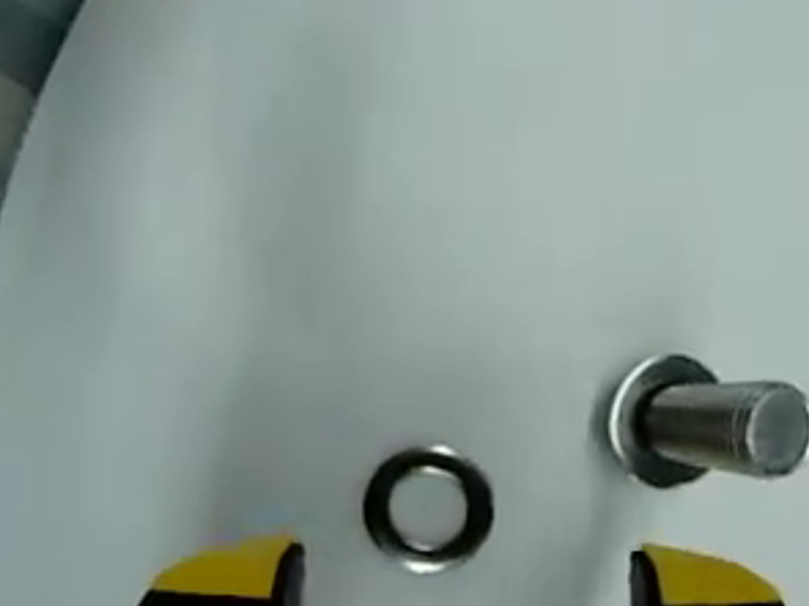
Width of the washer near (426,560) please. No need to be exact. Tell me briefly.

The washer near (426,560) measures 3 centimetres across.

